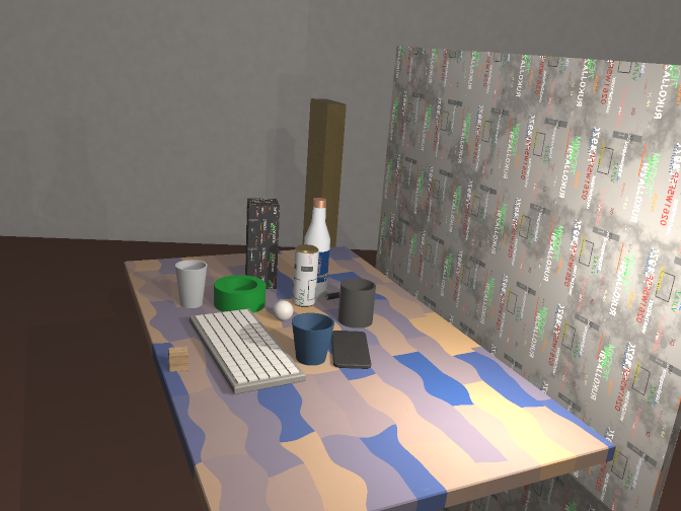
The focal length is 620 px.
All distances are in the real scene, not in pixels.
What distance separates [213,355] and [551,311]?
26.33 inches

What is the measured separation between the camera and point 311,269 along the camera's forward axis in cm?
137.6

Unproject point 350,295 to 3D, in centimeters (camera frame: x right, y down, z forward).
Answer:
(2.0, 8.4, 130.2)

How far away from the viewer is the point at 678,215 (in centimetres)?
97.7

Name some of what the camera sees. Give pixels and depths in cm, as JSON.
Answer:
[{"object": "cup", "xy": [191, 282], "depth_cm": 133.0}, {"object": "ball", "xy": [283, 310], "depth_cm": 130.6}]

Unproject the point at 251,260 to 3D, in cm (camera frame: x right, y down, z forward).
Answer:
(-20.8, 1.1, 146.2)

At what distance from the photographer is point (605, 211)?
3.634ft

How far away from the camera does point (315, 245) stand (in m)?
1.416

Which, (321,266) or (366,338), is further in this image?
(321,266)

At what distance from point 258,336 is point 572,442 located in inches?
23.28

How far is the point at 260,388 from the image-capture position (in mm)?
1060

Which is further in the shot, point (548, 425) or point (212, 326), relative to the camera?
point (212, 326)

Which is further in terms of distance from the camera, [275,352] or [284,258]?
[284,258]

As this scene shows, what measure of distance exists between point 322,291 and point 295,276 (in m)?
0.099

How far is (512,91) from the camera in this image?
131.0cm

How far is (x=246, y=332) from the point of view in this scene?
4.041 feet

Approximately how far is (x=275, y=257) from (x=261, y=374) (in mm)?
443

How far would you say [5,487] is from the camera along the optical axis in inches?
79.65
